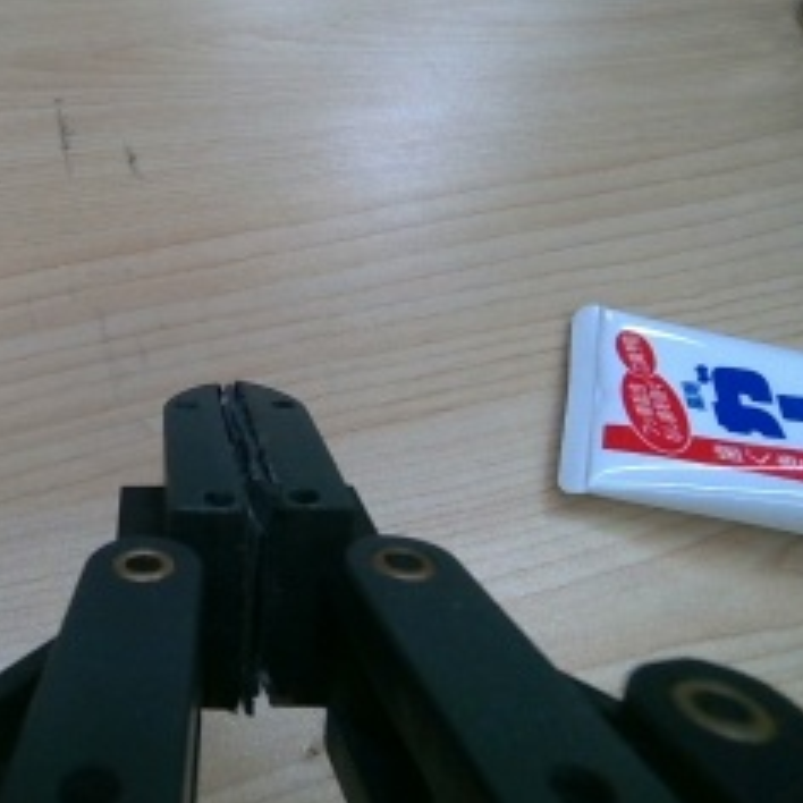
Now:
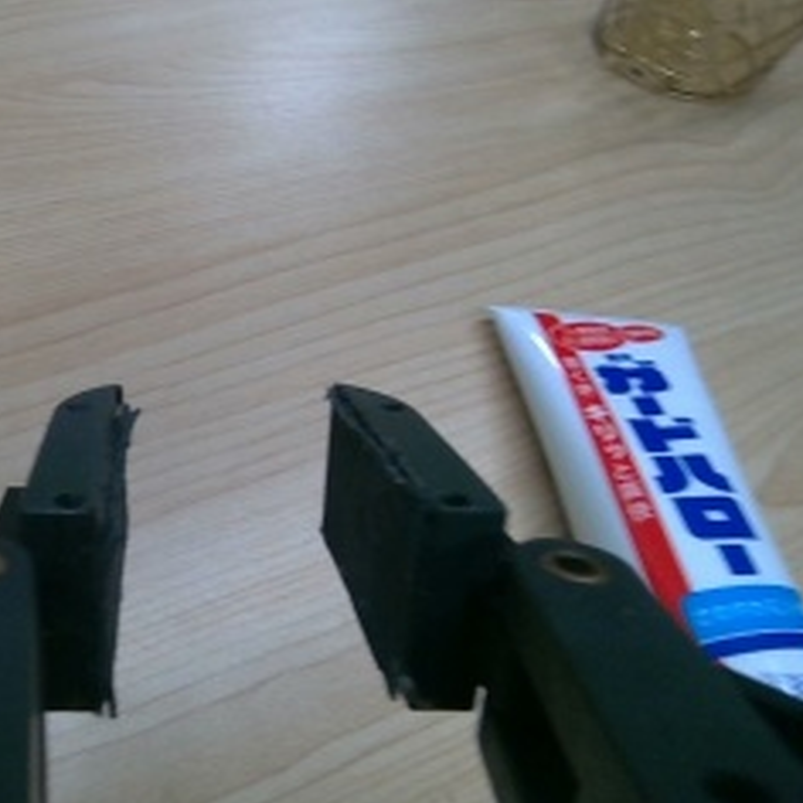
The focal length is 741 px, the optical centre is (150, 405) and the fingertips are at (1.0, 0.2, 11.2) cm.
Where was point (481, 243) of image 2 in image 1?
[670, 206]
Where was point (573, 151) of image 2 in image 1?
[777, 123]
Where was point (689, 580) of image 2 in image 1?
out of view
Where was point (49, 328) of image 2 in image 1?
[204, 253]
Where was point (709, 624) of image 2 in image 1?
out of view
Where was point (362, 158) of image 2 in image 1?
[536, 119]
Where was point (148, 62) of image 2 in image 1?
[309, 22]
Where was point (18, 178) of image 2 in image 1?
[177, 117]
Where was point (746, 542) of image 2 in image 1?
out of view
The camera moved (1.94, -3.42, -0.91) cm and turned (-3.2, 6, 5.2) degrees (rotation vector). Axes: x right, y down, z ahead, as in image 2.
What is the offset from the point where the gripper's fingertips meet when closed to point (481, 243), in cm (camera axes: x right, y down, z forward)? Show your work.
Match in image 1: (670, 206)
Lens distortion: small
With the camera's turn undone = (670, 206) rotated by (3.2, -6, -5.2) degrees = (549, 134)
Shift in y = 134 - 243 = -109 px
Pixels from centre = 134 - 405 = -271 px
Depth = (focal length * move down - pixels from centre * move ahead) / shift = (741 * (-3.42) - (-271) * (-0.91)) / (-109) = (-2534.22 - 246.61) / (-109) = -2780.83 / (-109) = 25.5 cm
Right of the camera = (x - centre x) * depth / focal length = (481 - 150) * 25.5 / 741 = 11.4 cm
Down from the camera = (y - centre y) * depth / focal length = (243 - 405) * 25.5 / 741 = -5.6 cm
Offset = (right, down, depth) - fingertips = (11.4, -5.6, 25.5) - (1.0, 0.2, 11.2) = (10.4, -5.8, 14.3) cm
Between the fingers? no
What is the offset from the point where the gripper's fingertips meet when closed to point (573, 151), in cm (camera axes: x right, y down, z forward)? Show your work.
Match in image 1: (777, 123)
Lens distortion: small
With the camera's turn undone = (777, 123) rotated by (3.2, -6, -5.2) degrees = (640, 48)
Shift in y = 48 - 151 = -103 px
Pixels from centre = 48 - 405 = -357 px
Depth = (focal length * move down - pixels from centre * move ahead) / shift = (741 * (-3.42) - (-357) * (-0.91)) / (-103) = (-2534.22 - 324.87) / (-103) = -2859.09 / (-103) = 27.8 cm
Right of the camera = (x - centre x) * depth / focal length = (573 - 150) * 27.8 / 741 = 15.9 cm
Down from the camera = (y - centre y) * depth / focal length = (151 - 405) * 27.8 / 741 = -9.5 cm
Offset = (right, down, depth) - fingertips = (15.9, -9.5, 27.8) - (1.0, 0.2, 11.2) = (14.9, -9.7, 16.6) cm
Between the fingers? no
